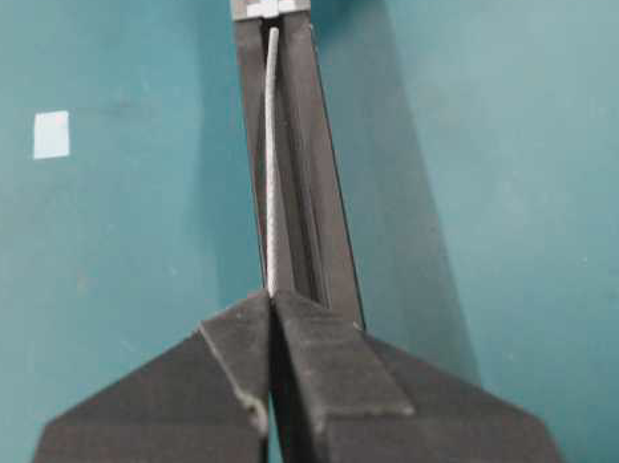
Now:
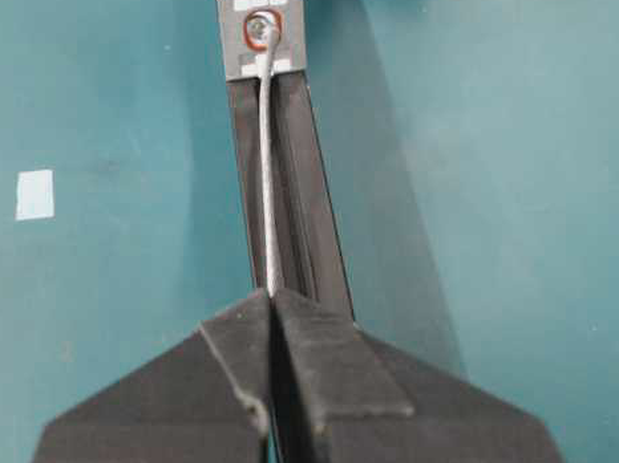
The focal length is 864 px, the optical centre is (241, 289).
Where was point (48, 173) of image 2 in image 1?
[64, 114]
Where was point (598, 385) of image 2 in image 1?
[587, 315]
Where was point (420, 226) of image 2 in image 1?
[421, 164]
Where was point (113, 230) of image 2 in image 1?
[125, 167]
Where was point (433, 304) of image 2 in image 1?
[431, 238]
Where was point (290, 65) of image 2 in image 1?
[294, 5]
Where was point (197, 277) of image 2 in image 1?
[205, 213]
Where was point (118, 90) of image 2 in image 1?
[131, 33]
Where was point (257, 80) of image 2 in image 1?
[262, 20]
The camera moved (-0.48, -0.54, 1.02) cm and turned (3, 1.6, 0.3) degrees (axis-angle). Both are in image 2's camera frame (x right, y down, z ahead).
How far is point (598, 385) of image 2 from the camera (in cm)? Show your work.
Match in image 1: (587, 315)
Lens distortion: small
Without the rotation = (587, 315) rotated by (-3, -1.6, -0.3) degrees = (560, 358)
Parallax in x = 560 - 598 = -38 px
Pixels from centre = 560 - 241 = 319 px
Depth = (focal length × move right - pixels from centre × move ahead) / parallax = (864 × (-0.48) - 319 × 1.02) / (-38) = (-414.72 - 325.38) / (-38) = -740.1 / (-38) = 19.5 cm
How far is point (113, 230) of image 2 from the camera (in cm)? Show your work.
Match in image 1: (125, 167)
Lens distortion: small
Without the rotation = (125, 167) rotated by (-3, -1.6, -0.3) degrees = (101, 213)
Parallax in y = 213 - 230 = -17 px
Pixels from centre = 213 - 289 = -76 px
Depth = (focal length × move down - pixels from centre × move ahead) / parallax = (864 × (-0.54) - (-76) × 1.02) / (-17) = (-466.56 - (-77.52)) / (-17) = -389.04 / (-17) = 22.9 cm
